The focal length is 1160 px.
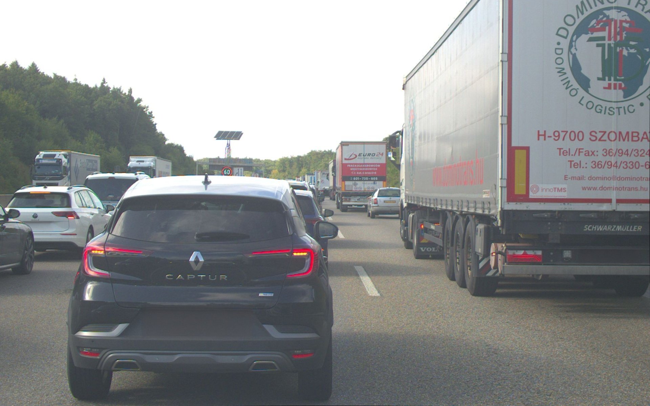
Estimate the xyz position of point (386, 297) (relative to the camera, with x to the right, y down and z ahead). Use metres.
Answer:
(0.85, 1.31, 15.51)

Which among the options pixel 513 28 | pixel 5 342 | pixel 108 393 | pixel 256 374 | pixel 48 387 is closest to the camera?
pixel 256 374

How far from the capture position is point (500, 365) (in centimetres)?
984

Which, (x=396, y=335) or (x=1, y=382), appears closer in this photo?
(x=1, y=382)

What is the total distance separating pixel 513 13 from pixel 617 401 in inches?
217

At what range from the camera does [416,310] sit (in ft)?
45.9

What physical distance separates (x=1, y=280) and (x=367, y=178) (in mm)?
47336

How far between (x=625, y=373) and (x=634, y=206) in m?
3.54

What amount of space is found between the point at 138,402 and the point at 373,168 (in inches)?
2238

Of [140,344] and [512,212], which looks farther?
[512,212]

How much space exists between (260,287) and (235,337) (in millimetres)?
344

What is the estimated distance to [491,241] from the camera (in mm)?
14481

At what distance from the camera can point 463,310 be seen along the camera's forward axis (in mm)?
14023

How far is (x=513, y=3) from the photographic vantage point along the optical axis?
12.6 m

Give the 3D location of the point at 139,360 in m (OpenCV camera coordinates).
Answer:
(-1.15, 1.01, 7.32)

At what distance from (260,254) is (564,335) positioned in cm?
550

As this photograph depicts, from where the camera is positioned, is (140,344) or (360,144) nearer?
(140,344)

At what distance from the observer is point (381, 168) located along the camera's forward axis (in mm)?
64381

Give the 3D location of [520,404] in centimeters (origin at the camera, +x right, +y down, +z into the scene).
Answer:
(138, 143, 811)

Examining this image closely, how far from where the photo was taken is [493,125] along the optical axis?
14238 mm

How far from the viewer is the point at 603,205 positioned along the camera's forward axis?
12635mm

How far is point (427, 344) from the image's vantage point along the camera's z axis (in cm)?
1100

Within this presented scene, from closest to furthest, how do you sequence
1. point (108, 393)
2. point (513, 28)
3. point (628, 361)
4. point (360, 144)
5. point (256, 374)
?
1. point (256, 374)
2. point (108, 393)
3. point (628, 361)
4. point (513, 28)
5. point (360, 144)
